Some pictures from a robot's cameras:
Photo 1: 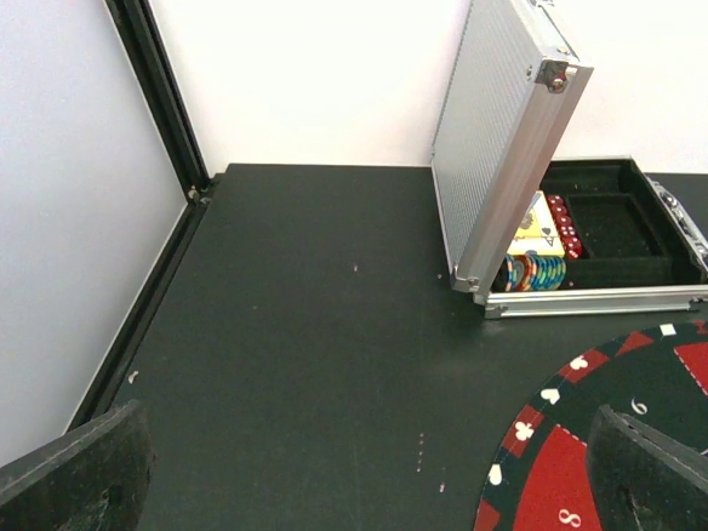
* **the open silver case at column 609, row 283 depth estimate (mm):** 441
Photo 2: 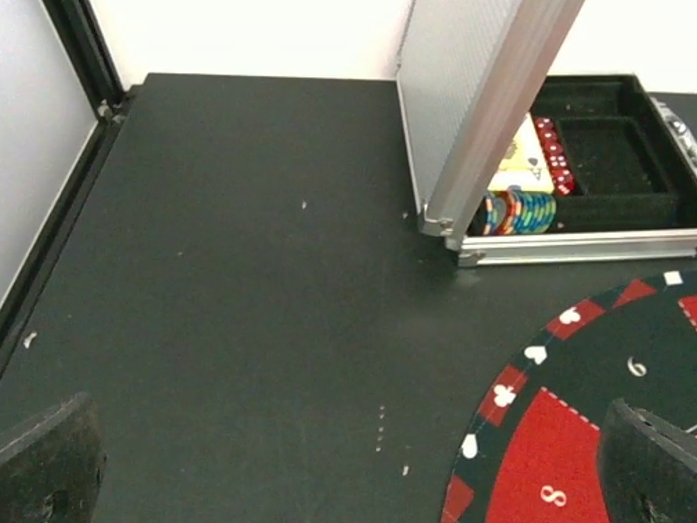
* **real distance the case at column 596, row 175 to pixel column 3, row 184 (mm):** 505
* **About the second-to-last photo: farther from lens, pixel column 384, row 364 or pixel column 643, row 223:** pixel column 643, row 223
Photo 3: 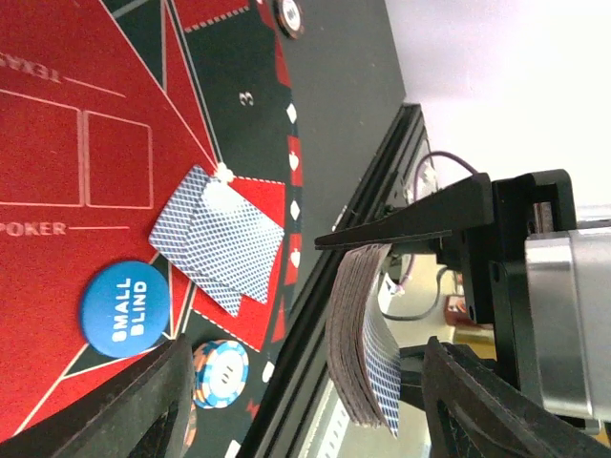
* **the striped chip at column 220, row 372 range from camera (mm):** 228
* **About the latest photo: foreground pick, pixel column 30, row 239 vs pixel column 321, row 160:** pixel column 30, row 239
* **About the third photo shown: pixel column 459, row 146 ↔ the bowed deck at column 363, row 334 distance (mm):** 685
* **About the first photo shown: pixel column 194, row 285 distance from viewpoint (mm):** 487
